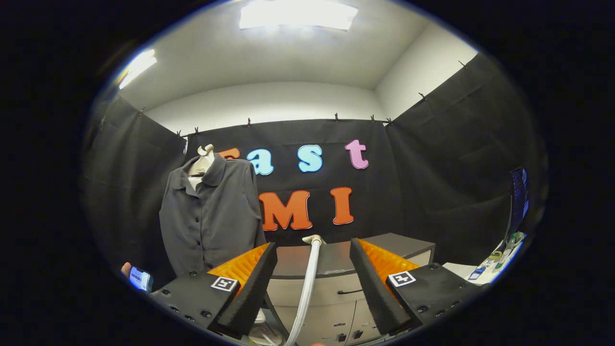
- I'm trying to tell which is farther from the camera, the point at x=223, y=94 or the dark grey shirt at pixel x=211, y=216.
- The point at x=223, y=94.
- From where the camera sits, does the point at x=326, y=269 lie nearer than the point at x=357, y=231? True or false?
- True.
- distance camera the point at x=340, y=68
- Roughly 192.9cm.
